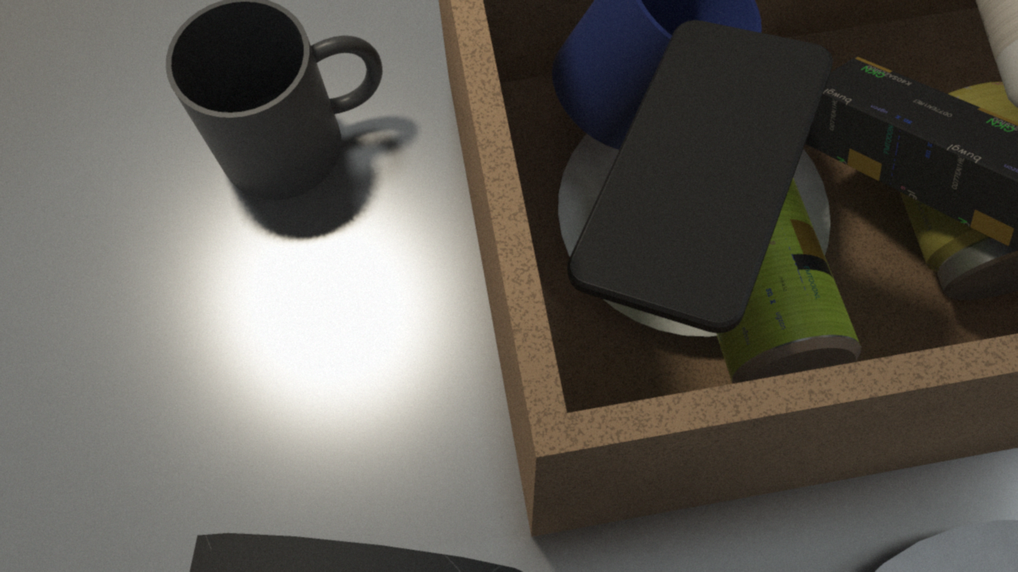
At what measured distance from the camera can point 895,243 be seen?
0.56 m

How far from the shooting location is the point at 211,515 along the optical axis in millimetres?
513

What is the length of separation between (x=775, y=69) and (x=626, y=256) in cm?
11.5

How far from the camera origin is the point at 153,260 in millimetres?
570

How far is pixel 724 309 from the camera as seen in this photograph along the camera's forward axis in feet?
1.18

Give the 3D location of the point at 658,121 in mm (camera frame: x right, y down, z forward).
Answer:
(66, -72, 408)

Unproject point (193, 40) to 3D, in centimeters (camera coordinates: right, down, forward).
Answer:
(-17.9, -13.9, 52.8)

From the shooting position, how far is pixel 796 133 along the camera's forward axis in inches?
15.54

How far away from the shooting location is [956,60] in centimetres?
61.1

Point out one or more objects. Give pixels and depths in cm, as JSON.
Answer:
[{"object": "mug", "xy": [252, 73], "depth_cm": 58.2}]

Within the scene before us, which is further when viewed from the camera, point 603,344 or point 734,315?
point 603,344

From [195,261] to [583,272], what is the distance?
0.964 feet

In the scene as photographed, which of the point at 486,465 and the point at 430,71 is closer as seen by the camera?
the point at 486,465

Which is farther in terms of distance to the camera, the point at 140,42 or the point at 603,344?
the point at 140,42

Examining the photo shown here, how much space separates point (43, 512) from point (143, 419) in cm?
7.1

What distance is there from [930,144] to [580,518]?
0.26m

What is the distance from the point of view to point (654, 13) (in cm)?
52.1

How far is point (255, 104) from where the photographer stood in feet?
1.99
